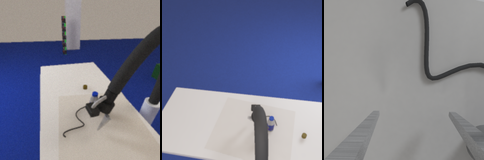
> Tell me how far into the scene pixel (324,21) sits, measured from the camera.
5.1 in
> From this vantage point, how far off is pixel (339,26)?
5.1 in
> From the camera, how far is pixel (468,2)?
5.2 in
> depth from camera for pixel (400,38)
5.0 in
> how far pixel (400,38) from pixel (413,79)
2.3 in
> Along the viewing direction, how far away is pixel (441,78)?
4.7 in
